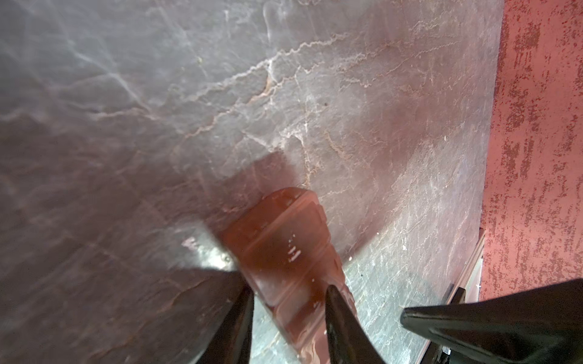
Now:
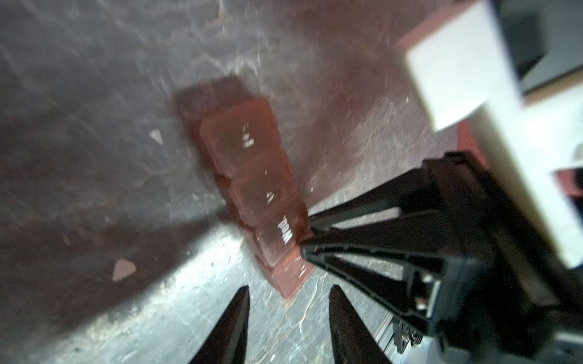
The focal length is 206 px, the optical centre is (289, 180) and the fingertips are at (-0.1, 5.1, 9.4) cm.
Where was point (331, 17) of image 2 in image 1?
[381, 64]
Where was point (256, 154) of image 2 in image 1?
[303, 268]
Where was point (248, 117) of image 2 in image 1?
[294, 226]
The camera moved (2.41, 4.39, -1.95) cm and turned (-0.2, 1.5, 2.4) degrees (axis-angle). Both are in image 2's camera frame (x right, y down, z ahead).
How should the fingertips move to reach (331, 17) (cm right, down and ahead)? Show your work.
In image 1: (381, 64)
Lens distortion: small, but non-square pixels can throw off triangulation
Estimated depth: about 16.7 cm
Right of the camera: about 3.4 cm
Down from the camera: about -12.5 cm
From the fingertips = (right, down, depth) - fingertips = (3.4, -12.5, 16.7) - (-0.1, 5.1, 9.4) = (3.5, -17.6, 7.3) cm
Between the fingers? no
